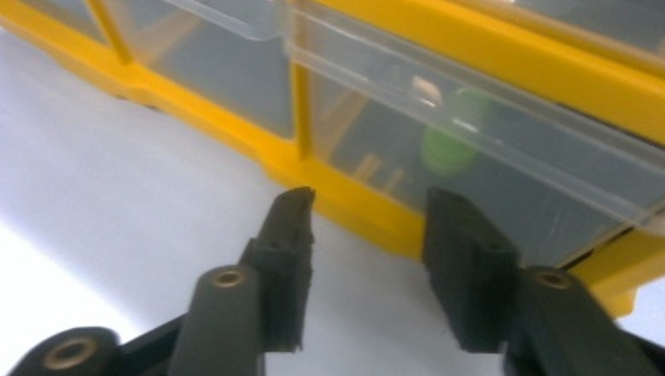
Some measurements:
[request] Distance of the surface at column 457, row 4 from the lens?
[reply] Approximately 3.3in.
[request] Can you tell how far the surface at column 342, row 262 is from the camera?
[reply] Approximately 7.0in.
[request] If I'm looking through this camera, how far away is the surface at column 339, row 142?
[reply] Approximately 6.1in.
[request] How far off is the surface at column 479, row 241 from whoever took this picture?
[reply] Approximately 3.0in.
